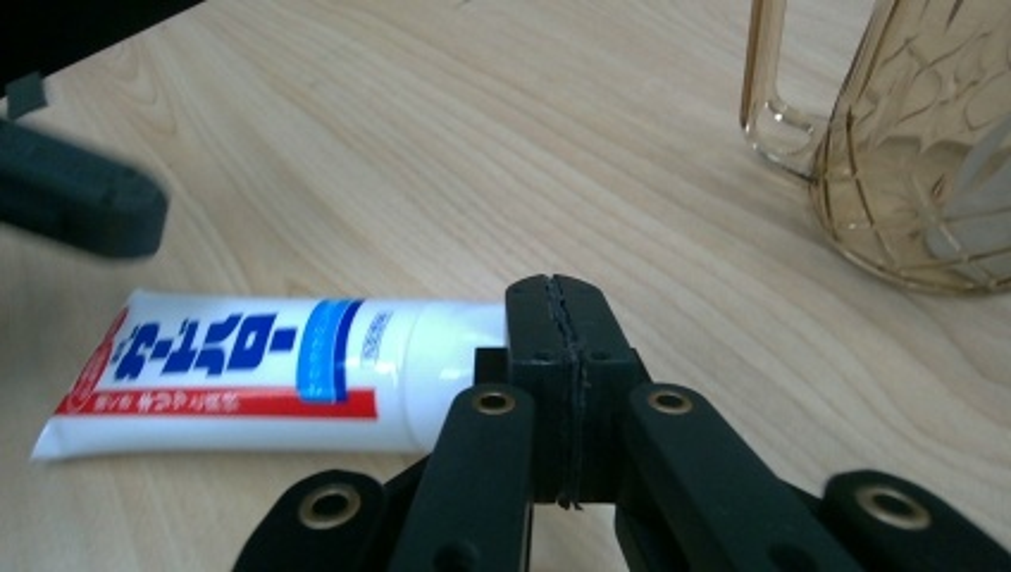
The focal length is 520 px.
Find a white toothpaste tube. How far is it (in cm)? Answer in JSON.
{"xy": [220, 375], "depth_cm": 13.4}
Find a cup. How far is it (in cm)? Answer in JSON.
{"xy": [904, 160], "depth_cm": 12.9}
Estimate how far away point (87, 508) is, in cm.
15.1
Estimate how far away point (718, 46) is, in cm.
23.4
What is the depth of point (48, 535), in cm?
14.8
